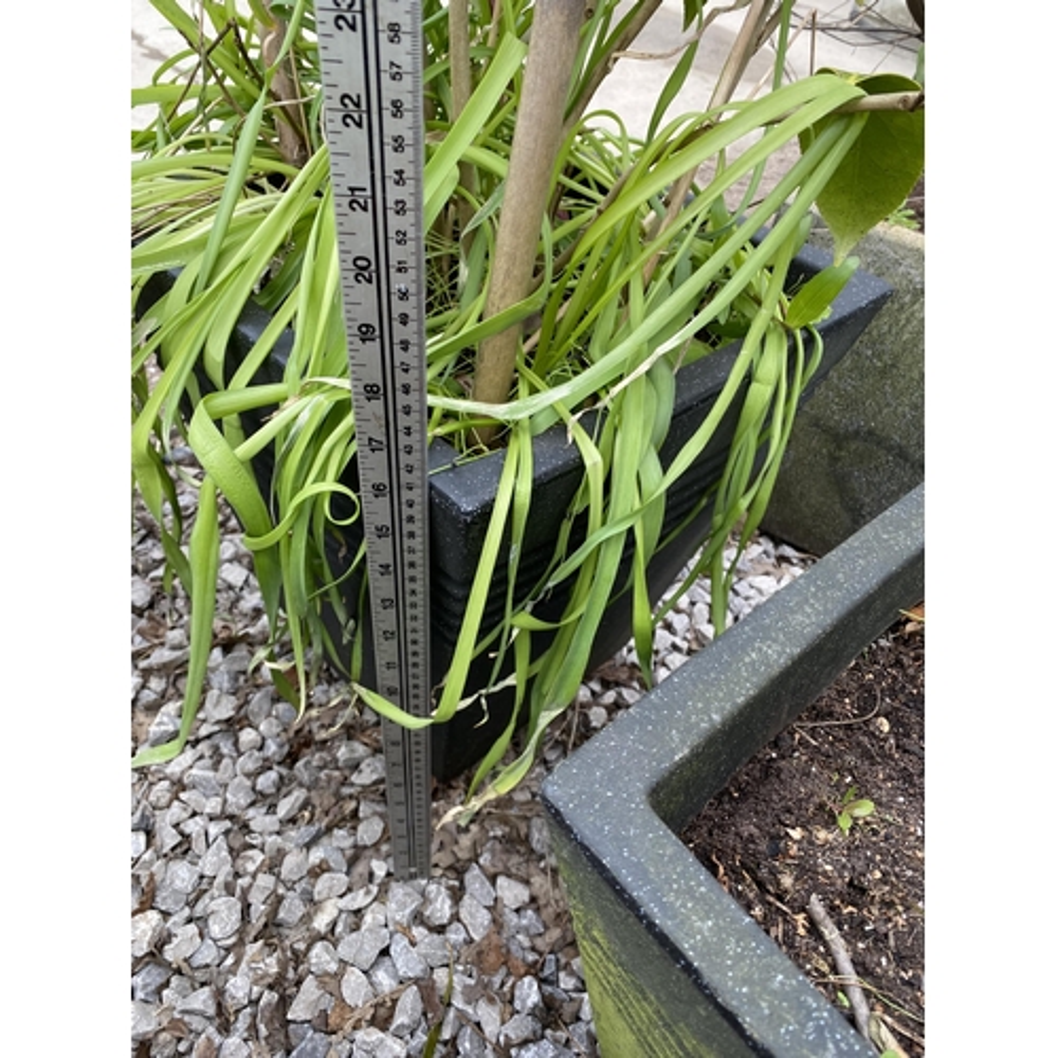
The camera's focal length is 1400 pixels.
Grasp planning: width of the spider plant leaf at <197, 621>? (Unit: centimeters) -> 1.3
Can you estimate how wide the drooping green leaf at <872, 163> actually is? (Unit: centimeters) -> 7.3
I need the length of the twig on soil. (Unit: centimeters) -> 9.9
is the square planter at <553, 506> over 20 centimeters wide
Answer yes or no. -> yes
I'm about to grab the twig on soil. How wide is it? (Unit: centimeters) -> 1.0
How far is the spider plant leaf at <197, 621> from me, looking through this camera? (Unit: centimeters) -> 84.4
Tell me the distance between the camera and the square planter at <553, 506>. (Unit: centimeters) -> 85.8
